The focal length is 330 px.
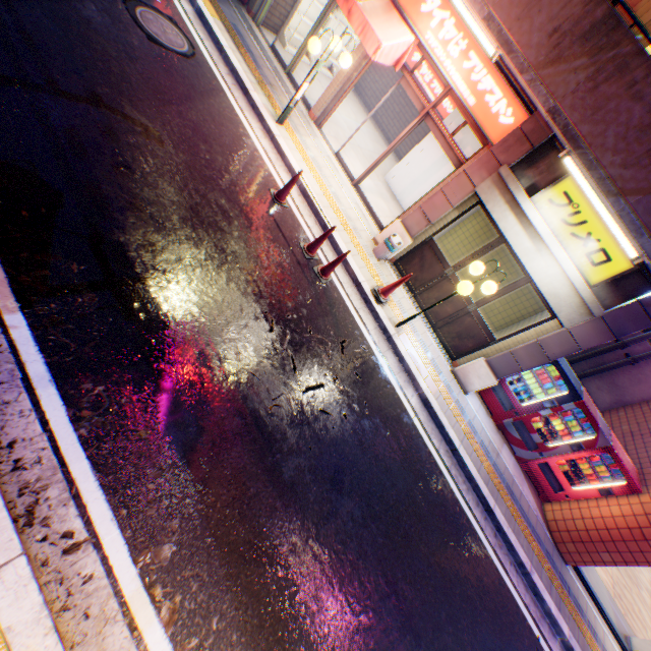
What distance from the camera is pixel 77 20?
5.45 m

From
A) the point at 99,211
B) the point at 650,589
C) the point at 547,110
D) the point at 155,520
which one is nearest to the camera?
the point at 155,520

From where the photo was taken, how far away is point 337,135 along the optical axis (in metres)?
10.6

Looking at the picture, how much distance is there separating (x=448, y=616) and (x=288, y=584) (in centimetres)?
305

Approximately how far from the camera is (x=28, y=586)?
2.31 meters

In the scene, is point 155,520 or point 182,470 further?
point 182,470

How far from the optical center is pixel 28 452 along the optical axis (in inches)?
109

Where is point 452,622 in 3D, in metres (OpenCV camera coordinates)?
(1.93, 4.53, 4.97)

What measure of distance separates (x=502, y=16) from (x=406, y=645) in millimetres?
9663

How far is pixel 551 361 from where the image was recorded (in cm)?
749

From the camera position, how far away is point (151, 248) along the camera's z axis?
4426mm

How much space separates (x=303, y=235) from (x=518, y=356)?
18.1 ft

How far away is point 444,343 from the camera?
8.48m

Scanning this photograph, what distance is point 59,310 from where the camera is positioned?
133 inches

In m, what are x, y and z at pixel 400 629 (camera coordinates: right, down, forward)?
(1.00, 4.04, 4.34)

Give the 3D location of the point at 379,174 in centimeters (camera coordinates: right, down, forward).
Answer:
(196, -544, 1172)

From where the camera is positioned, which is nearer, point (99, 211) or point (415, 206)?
point (99, 211)

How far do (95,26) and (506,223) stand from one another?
8.47m

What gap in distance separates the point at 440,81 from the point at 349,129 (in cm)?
469

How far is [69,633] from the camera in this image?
2.46m

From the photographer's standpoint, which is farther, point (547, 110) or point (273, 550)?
point (547, 110)

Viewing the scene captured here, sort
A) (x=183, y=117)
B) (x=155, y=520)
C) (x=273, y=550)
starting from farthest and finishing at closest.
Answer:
1. (x=183, y=117)
2. (x=273, y=550)
3. (x=155, y=520)

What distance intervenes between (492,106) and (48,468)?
29.5ft
